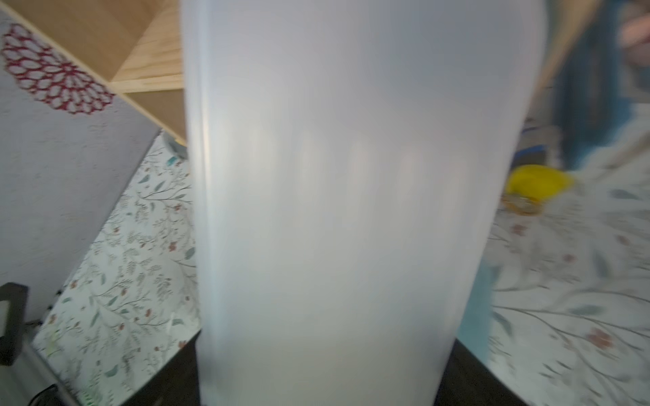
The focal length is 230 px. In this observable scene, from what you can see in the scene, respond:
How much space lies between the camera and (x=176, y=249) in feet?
1.361

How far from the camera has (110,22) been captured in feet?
0.799

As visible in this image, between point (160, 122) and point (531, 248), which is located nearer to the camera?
point (531, 248)

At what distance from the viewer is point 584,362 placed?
0.681ft

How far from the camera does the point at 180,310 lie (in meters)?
0.364

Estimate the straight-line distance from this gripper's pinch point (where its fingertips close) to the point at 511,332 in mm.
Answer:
247

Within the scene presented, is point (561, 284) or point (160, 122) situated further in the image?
point (160, 122)

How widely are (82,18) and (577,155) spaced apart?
0.507m

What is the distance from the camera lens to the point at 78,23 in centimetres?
22.3

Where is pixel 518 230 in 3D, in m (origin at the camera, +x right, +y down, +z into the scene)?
(0.227, 0.034, 0.262)

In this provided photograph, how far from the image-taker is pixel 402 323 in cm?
6.3

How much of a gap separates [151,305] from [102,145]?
0.419 metres

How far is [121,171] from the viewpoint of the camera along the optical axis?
1.964 ft

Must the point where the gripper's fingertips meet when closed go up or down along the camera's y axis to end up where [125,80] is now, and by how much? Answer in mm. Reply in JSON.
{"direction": "up", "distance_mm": 169}

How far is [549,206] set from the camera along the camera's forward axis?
0.261 m

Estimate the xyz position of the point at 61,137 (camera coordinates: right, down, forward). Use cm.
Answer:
(-57.1, -12.5, 49.6)

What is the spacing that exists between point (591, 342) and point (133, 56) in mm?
542

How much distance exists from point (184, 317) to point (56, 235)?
428mm

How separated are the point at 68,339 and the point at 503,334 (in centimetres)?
68.3

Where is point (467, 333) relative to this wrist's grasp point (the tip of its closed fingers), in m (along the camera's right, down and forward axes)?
(0.152, 0.082, 0.144)

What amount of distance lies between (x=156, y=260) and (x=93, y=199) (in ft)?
1.020

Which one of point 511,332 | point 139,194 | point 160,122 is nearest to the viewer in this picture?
point 511,332

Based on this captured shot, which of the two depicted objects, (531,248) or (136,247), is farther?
(136,247)

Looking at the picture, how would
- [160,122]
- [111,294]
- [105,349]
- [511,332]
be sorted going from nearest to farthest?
[511,332] < [160,122] < [105,349] < [111,294]

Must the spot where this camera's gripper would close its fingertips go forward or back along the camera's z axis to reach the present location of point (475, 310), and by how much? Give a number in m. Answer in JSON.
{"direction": "forward", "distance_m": 0.149}

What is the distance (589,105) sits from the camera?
22.6cm

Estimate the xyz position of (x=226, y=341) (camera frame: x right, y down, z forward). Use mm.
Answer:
(-28, 39, 66)
